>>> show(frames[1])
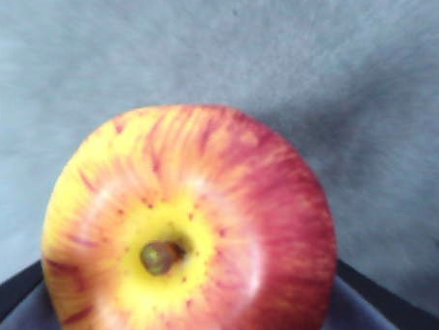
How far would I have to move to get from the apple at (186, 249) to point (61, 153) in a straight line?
9.8 centimeters or so.

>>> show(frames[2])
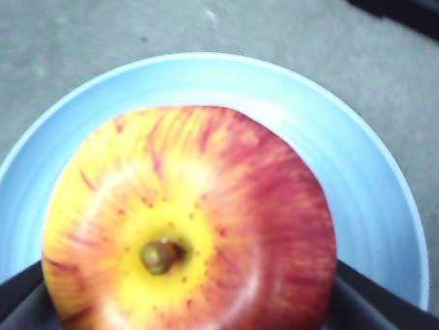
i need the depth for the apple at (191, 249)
I'd say 8.9 centimeters.

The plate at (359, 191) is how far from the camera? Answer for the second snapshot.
Close to 21.7 centimeters.

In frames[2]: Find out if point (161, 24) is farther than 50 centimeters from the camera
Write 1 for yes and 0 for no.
0

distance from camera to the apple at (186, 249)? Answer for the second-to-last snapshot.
Maybe 9.1 centimeters.

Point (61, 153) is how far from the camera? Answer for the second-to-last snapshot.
Looks like 16.8 centimeters.

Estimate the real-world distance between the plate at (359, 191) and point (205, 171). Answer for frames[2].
My estimate is 14.5 centimeters.

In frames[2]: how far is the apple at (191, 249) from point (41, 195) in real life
My estimate is 14.9 centimeters.

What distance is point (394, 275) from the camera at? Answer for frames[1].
Estimated at 15.9 centimeters.

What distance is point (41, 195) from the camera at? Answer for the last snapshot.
Point (41, 195) sits about 21.3 centimeters away.

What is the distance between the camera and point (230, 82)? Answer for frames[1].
About 16.6 centimeters from the camera.

